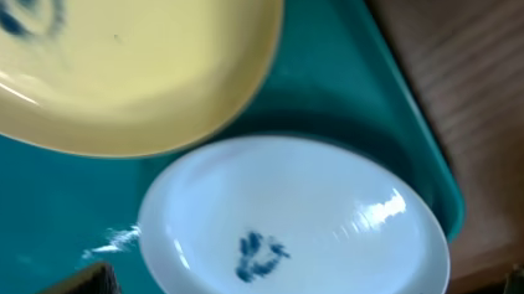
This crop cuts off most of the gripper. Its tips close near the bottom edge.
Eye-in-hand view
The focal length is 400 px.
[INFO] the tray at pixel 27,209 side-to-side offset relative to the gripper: left by 19 cm
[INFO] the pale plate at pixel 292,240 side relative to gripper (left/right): left
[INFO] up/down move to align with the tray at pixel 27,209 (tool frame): down by 8 cm
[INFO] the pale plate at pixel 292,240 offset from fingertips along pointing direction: 14 cm
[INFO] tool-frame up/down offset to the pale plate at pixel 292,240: down by 10 cm
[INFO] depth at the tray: 27 cm
